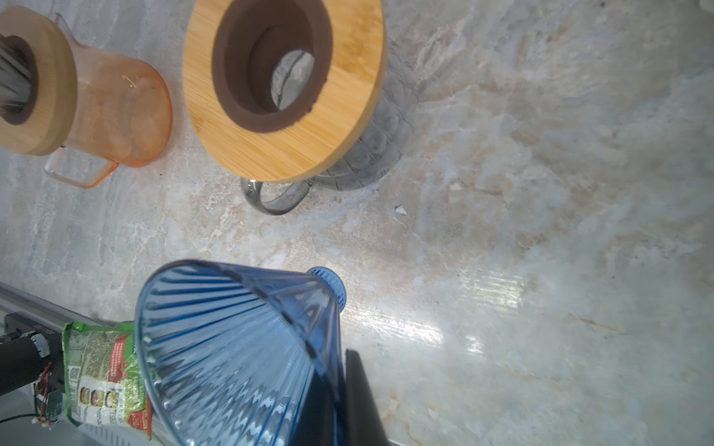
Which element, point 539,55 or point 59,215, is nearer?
point 539,55

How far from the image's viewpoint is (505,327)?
0.180 metres

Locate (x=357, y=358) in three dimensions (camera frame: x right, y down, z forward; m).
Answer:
(0.007, 0.044, 0.086)

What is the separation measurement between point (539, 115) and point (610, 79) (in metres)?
0.039

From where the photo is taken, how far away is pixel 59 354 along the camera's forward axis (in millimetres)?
354

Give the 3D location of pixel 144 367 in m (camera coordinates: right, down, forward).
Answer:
(-0.086, 0.061, 0.112)

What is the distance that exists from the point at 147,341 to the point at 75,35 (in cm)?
42.5

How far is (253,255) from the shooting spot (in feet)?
0.813

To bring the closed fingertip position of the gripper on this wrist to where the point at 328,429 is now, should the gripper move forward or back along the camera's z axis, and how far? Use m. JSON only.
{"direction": "back", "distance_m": 0.033}

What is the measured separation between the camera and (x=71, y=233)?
1.131ft

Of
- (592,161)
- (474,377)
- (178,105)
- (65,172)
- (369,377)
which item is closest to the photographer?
(592,161)

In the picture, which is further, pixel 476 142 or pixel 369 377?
pixel 369 377

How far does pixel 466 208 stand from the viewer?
18.4cm

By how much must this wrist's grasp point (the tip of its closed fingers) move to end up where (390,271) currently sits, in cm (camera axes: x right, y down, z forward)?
(4.3, -1.3, 11.1)

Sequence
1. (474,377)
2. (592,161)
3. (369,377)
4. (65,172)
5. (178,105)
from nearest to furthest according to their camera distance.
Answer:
1. (592,161)
2. (474,377)
3. (369,377)
4. (178,105)
5. (65,172)

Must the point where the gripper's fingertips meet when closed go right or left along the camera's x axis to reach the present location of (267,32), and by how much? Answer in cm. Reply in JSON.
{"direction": "left", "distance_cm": 3.2}

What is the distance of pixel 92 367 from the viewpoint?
0.972ft

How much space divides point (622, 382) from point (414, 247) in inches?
5.88

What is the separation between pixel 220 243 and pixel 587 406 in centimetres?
31.8

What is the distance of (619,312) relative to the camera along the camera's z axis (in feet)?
0.521

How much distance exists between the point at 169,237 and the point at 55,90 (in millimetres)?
149

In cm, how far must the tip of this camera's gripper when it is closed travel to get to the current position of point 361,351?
13.5

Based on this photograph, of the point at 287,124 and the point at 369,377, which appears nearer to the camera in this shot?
the point at 287,124

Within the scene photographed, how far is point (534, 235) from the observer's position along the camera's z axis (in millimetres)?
171

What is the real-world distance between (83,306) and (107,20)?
1.138 feet

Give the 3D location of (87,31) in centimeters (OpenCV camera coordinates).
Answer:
(-31.0, -22.3, 31.0)

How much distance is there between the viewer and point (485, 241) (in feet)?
0.594
